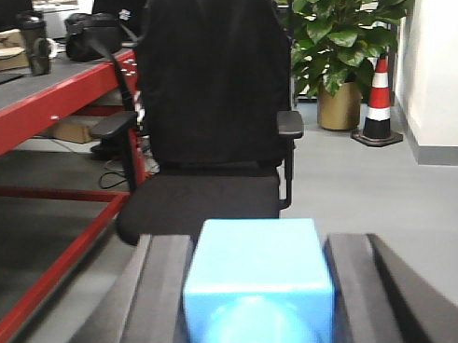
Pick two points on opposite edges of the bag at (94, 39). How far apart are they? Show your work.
Real size ≈ 17.2 cm
Endpoints: (93, 14), (95, 59)
Size in pixels = √((95 − 93)² + (59 − 14)²) = 45 px
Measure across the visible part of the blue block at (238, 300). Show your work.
Real size ≈ 2.8 cm
Endpoints: (184, 300), (332, 300)
Size in pixels = 332 − 184 = 148 px
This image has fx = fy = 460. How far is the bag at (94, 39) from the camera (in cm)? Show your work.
Distance from the camera = focal length × real size / size in pixels = 460 × 17.2 / 45 = 175.8 cm
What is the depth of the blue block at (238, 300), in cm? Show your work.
Distance from the camera = focal length × real size / size in pixels = 460 × 2.8 / 148 = 8.7 cm
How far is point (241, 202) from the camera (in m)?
1.433
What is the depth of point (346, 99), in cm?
291.7
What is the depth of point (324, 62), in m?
2.818
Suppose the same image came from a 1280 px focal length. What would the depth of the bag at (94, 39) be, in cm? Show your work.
Distance from the camera = focal length × real size / size in pixels = 1280 × 17.2 / 45 = 489.2 cm
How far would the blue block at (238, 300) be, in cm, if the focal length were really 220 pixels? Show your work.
Distance from the camera = focal length × real size / size in pixels = 220 × 2.8 / 148 = 4.2 cm
